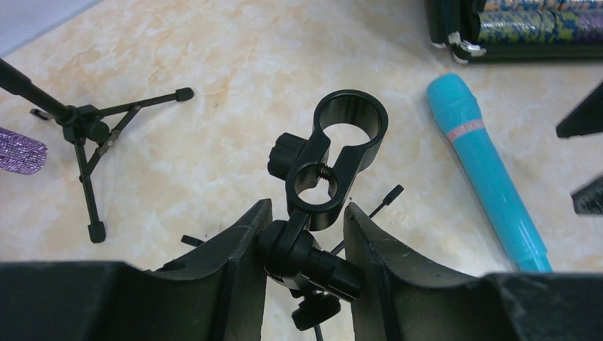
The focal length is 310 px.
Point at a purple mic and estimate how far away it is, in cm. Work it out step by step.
Location: (21, 149)
Edges: (13, 172), (25, 136)
Size in pixels = √((25 - 13)² + (172 - 136)²) = 38 px
Real size ≈ 3.6 cm
Distance from the camera = focal length · real size / size in pixels = 310 · 3.6 / 38 = 29.4 cm
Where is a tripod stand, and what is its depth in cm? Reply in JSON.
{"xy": [80, 122], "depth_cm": 30.2}
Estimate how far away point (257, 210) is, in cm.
12.8
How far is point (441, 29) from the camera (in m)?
0.324
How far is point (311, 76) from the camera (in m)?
0.387
